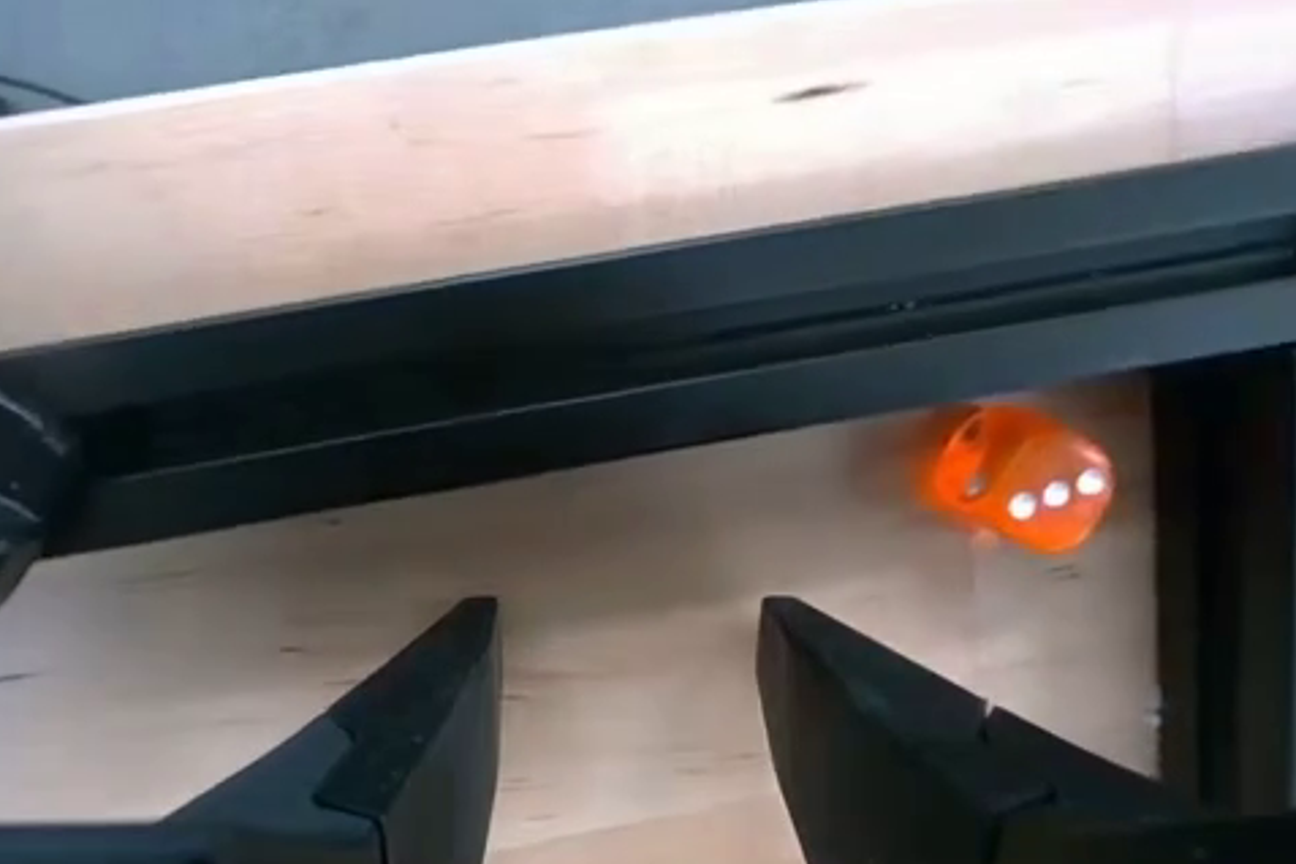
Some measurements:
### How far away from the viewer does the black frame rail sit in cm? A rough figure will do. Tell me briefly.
9 centimeters from the camera.

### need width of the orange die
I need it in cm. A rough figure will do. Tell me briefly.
Maybe 2 centimeters.

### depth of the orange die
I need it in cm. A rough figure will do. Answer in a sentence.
The orange die sits about 10 centimeters away.

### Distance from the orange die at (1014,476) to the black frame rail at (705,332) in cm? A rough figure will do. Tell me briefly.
Around 4 centimeters.

